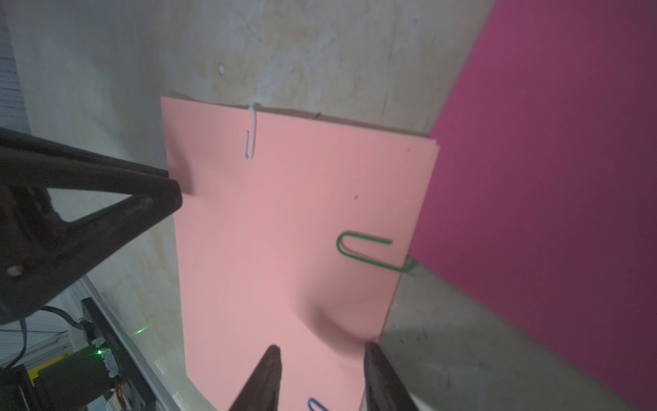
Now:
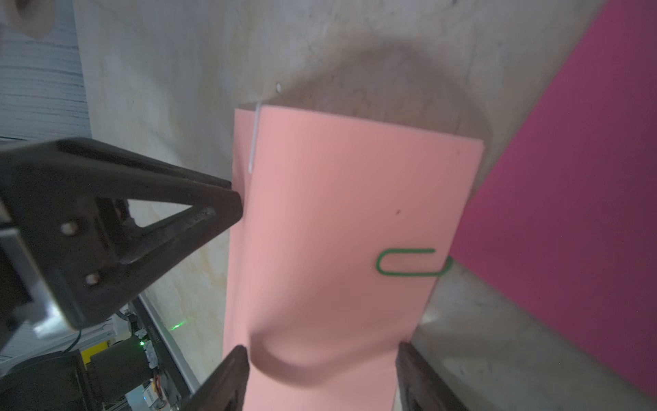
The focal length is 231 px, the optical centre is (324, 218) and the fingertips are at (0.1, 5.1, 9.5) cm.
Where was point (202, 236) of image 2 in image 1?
[139, 225]
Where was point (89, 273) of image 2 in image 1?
[11, 264]
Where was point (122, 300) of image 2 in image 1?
[52, 292]
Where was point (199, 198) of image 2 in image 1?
[133, 186]
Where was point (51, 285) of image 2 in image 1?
out of view
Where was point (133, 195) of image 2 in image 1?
[54, 180]
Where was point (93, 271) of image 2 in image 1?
[16, 263]
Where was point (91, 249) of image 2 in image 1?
[11, 240]
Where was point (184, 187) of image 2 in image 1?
[115, 176]
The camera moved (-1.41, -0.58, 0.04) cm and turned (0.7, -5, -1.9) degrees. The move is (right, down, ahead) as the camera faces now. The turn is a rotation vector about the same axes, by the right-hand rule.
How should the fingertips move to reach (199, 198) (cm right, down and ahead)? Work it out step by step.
Same point in image 1: (133, 186)
Lens distortion: small
Corrected for the turn = (133, 186) rotated by (-0.7, 5, 1.9) degrees = (166, 185)
Parallax in x = 166 - 199 = -33 px
Pixels from centre = 166 - 324 = -158 px
Depth = (focal length * move right - pixels from centre * move ahead) / parallax = (231 * (-1.41) - (-158) * 0.04) / (-33) = (-325.71 - (-6.32)) / (-33) = -319.39 / (-33) = 9.7 cm
Right of the camera = (x - centre x) * depth / focal length = (199 - 324) * 9.7 / 231 = -5.2 cm
Down from the camera = (y - centre y) * depth / focal length = (198 - 218) * 9.7 / 231 = -0.8 cm
From the fingertips = (right, down, depth) - fingertips = (-5.2, -0.8, 9.7) - (0.1, 5.1, 9.5) = (-5.3, -5.9, 0.2) cm
Between the fingers? no
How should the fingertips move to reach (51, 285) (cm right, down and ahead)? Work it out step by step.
Same point in image 1: out of view, so can't triangulate
Estimated depth ~ 7.7 cm
Right of the camera ~ -9.2 cm
Down from the camera ~ 2.1 cm
From the fingertips = (right, down, depth) - fingertips = (-9.2, 2.1, 7.7) - (0.1, 5.1, 9.5) = (-9.3, -3.0, -1.8) cm
Between the fingers? no
